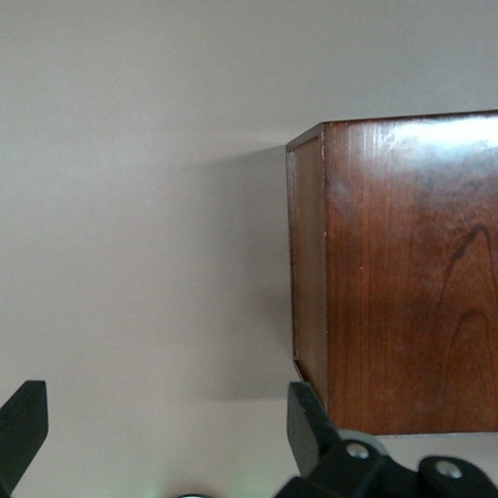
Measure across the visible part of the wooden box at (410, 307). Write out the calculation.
Physical size ≈ 33.9 cm
Opposite edges: (406, 118), (413, 433)
Size in pixels = √((413 − 406)² + (433 − 118)²) = 315 px
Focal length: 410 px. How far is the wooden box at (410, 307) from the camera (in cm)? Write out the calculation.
Depth = focal length × physical size / size in pixels = 410 × 33.9 / 315 = 44.1 cm
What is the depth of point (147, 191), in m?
0.641
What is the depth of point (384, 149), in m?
0.411
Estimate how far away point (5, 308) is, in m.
0.683
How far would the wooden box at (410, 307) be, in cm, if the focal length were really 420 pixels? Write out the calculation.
Depth = focal length × physical size / size in pixels = 420 × 33.9 / 315 = 45.2 cm
